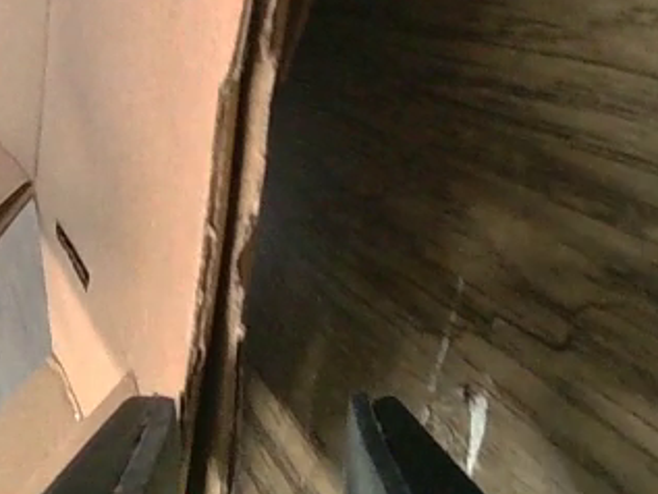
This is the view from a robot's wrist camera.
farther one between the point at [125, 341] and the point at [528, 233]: The point at [125, 341].
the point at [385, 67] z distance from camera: 0.141m.
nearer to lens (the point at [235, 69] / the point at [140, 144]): The point at [235, 69].
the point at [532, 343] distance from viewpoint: 0.108m.
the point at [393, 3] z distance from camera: 0.140m.
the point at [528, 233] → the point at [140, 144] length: 0.066m.
